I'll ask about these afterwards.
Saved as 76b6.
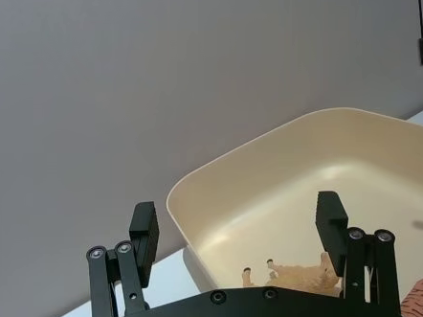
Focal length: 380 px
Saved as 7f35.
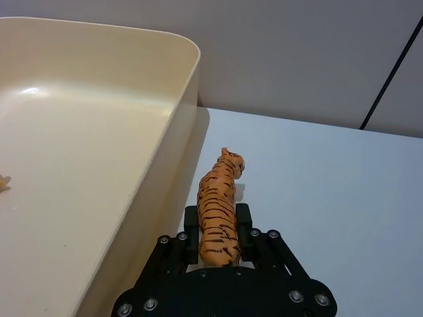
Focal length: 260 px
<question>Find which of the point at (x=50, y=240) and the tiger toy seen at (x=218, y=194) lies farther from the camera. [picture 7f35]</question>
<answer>point at (x=50, y=240)</answer>
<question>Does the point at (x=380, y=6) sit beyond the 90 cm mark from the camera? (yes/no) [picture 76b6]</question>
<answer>No.</answer>
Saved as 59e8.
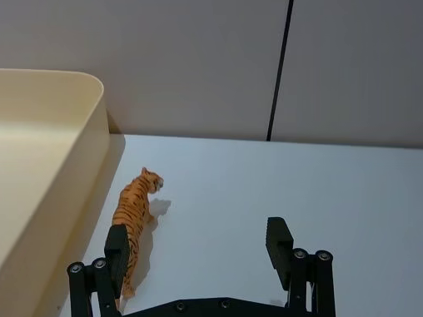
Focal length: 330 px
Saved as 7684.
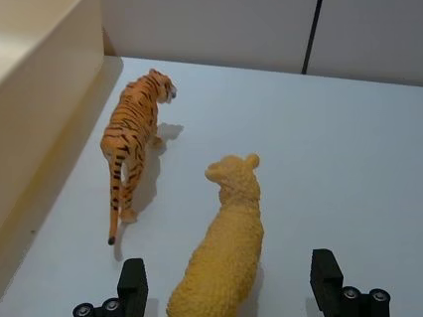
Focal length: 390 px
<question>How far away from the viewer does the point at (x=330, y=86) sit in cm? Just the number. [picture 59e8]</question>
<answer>34.8</answer>
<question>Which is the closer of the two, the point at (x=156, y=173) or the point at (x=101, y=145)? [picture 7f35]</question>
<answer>point at (x=156, y=173)</answer>
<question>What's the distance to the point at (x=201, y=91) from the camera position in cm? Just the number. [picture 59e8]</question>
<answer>36.5</answer>
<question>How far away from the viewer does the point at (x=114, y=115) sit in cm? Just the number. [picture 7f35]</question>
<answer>28.9</answer>
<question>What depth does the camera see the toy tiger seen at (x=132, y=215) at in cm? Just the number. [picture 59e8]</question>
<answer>25.2</answer>
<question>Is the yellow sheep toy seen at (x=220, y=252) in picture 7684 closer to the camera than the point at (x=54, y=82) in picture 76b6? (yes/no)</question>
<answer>Yes.</answer>
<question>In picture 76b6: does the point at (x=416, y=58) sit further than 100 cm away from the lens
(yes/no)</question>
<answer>No.</answer>
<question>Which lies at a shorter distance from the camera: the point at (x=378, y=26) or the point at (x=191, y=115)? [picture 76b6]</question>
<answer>point at (x=191, y=115)</answer>
